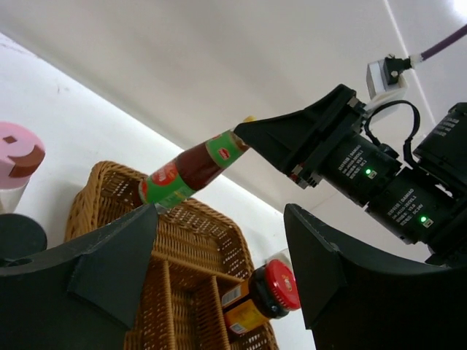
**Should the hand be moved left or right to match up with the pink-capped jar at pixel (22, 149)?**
Going by the photo, left.

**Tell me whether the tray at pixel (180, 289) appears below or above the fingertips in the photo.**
In the photo, the tray at pixel (180, 289) is below the fingertips.

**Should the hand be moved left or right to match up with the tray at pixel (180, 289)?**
Going by the photo, left.

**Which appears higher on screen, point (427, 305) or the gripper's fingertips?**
The gripper's fingertips are higher in the shot.

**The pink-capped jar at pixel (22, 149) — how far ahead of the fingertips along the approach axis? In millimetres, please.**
83 millimetres more.

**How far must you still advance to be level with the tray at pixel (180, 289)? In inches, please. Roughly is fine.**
Roughly 2 inches ahead of the tips.

